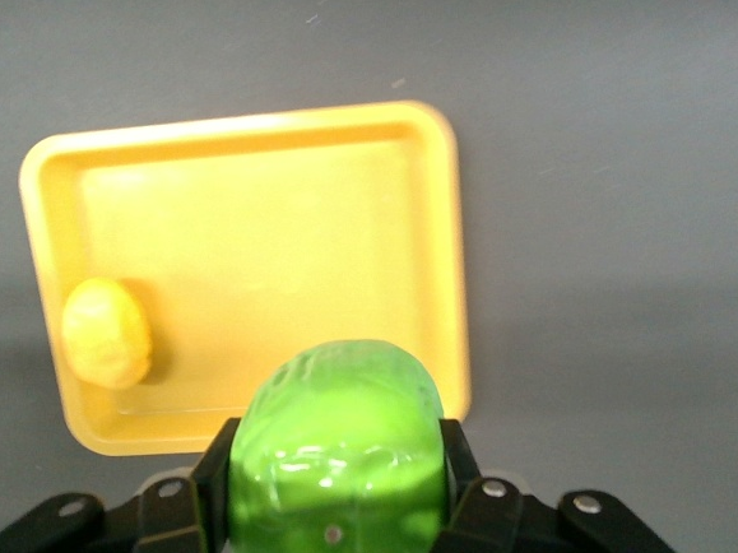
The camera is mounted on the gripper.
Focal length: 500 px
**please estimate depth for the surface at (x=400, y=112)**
35.9 cm.

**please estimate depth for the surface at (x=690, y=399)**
41.6 cm.

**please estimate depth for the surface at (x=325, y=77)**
37.9 cm.

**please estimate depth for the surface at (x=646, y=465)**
42.7 cm.

